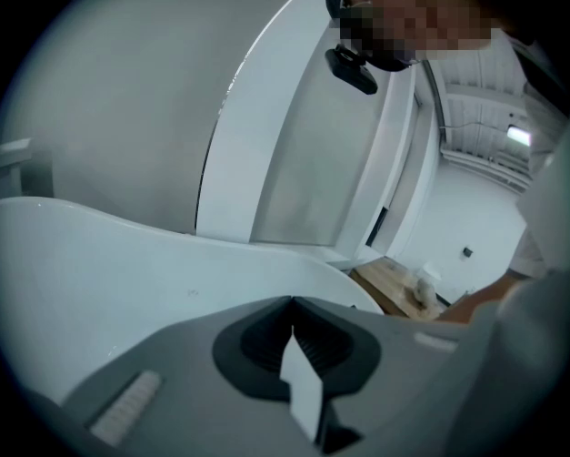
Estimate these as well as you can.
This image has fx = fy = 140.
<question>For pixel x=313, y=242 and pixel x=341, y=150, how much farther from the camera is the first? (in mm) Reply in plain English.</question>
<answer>The depth of pixel x=313, y=242 minus the depth of pixel x=341, y=150 comes out to 237 millimeters.</answer>
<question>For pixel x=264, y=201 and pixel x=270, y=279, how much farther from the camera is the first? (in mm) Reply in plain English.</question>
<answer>The depth of pixel x=264, y=201 minus the depth of pixel x=270, y=279 comes out to 125 millimeters.</answer>
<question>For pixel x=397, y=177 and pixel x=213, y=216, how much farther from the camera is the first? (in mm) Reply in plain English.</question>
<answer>The depth of pixel x=397, y=177 minus the depth of pixel x=213, y=216 comes out to 916 millimeters.</answer>
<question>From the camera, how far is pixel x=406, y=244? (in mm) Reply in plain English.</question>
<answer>Pixel x=406, y=244 is at a depth of 2149 millimeters.</answer>
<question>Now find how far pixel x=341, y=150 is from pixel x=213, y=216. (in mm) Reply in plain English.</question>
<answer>The 3D distance between pixel x=213, y=216 and pixel x=341, y=150 comes to 851 millimeters.</answer>
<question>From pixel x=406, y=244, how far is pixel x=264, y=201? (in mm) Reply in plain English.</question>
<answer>The vector from pixel x=406, y=244 to pixel x=264, y=201 has a length of 2943 millimeters.</answer>
